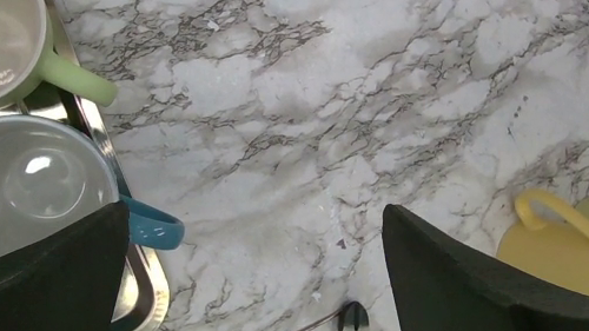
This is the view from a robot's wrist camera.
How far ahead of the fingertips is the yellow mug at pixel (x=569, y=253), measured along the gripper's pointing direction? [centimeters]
9.8 centimeters
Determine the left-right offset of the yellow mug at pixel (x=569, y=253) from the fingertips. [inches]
right 9.7 inches
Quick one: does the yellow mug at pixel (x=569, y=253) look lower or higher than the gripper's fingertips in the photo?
lower
